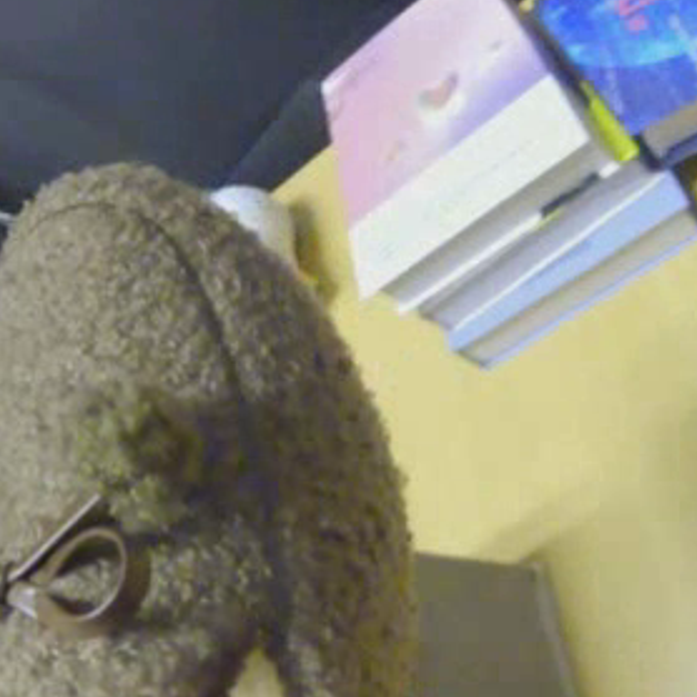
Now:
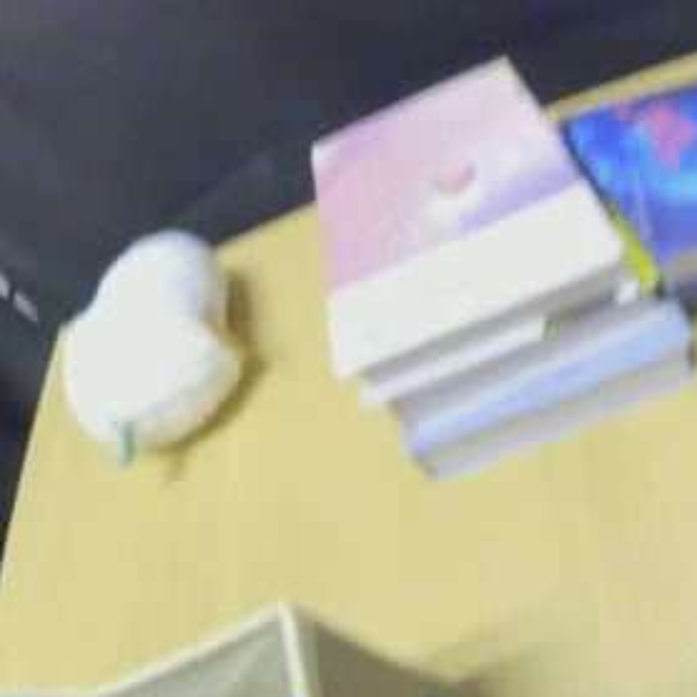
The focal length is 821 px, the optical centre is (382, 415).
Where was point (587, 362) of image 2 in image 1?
[595, 238]
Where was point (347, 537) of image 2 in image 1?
[428, 437]
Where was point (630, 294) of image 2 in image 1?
[615, 170]
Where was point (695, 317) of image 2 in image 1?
[692, 176]
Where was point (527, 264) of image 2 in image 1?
[508, 165]
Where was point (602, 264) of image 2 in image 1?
[575, 151]
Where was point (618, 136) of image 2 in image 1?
[586, 10]
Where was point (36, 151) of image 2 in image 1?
[97, 133]
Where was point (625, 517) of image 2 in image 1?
[658, 386]
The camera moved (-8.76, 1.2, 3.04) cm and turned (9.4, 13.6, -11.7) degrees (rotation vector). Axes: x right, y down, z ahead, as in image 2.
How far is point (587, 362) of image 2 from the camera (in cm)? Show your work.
In image 1: (595, 238)
Lens distortion: too large to triangulate
Depth ≈ 43.6 cm
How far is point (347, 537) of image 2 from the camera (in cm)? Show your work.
In image 1: (428, 437)
Lens distortion: too large to triangulate
Depth ≈ 49.2 cm
